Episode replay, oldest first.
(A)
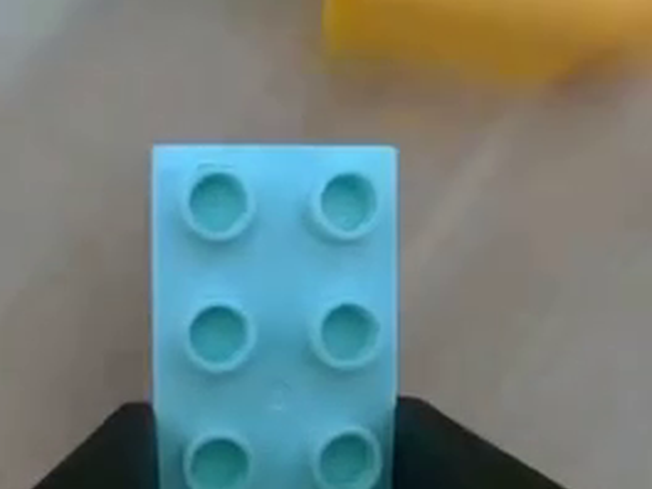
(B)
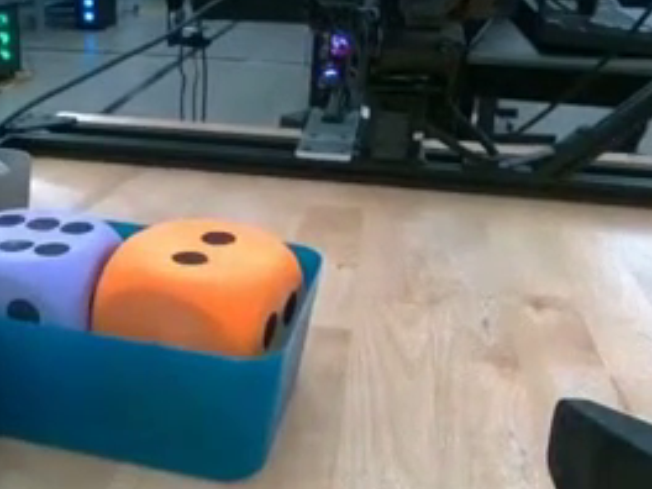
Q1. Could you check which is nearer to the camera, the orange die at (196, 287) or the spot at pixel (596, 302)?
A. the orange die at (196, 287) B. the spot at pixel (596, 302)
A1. A.

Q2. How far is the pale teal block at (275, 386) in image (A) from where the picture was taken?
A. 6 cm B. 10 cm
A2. B.

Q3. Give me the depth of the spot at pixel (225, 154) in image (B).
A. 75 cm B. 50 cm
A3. A.

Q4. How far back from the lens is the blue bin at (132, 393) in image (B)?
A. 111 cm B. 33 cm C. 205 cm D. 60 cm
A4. B.

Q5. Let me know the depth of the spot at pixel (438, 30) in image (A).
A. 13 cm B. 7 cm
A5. A.

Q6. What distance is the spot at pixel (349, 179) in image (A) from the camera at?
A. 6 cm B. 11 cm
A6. B.

